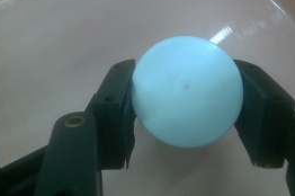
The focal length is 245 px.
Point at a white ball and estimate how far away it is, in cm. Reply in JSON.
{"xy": [186, 92], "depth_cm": 7.4}
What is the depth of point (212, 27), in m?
0.156
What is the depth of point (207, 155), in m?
0.136
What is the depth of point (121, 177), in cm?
13.3
